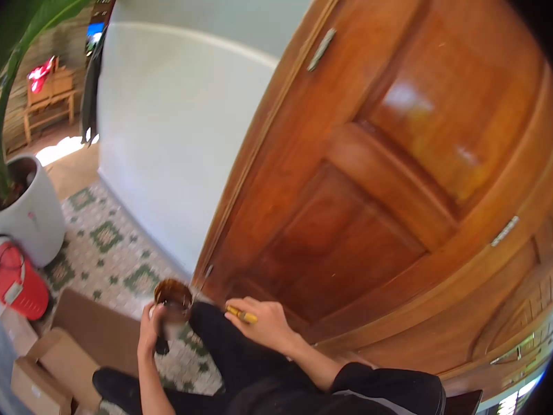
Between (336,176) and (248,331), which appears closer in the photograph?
(248,331)

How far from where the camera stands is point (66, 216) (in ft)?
2.887

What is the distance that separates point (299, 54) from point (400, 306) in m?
0.756

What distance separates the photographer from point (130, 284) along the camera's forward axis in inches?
35.37

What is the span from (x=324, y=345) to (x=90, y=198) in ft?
5.699

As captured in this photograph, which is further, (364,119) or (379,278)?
(379,278)

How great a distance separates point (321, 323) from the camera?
2.471ft

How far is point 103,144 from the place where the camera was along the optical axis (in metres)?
0.912

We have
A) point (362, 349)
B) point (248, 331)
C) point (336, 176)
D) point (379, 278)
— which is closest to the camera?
point (248, 331)

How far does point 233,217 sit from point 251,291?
1.269 ft

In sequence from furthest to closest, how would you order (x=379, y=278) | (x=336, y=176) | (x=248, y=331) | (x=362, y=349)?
(x=362, y=349) > (x=379, y=278) > (x=336, y=176) > (x=248, y=331)

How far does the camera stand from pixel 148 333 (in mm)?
383

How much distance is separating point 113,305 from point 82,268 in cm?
28.4

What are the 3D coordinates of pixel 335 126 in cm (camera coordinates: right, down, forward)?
(12.8, -17.2, 41.8)

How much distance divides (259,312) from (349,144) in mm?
389

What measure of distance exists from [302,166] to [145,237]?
42.67 inches

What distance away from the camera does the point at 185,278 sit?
1.079 m

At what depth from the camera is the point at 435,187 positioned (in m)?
0.369

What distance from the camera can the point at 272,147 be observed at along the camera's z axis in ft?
1.642

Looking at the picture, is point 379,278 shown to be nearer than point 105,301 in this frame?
Yes

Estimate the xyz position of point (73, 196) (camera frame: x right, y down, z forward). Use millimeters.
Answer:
(-1440, -92, 992)

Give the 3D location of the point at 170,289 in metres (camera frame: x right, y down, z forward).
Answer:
(-0.319, 0.250, 0.554)

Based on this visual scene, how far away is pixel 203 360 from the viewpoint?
80.4 centimetres
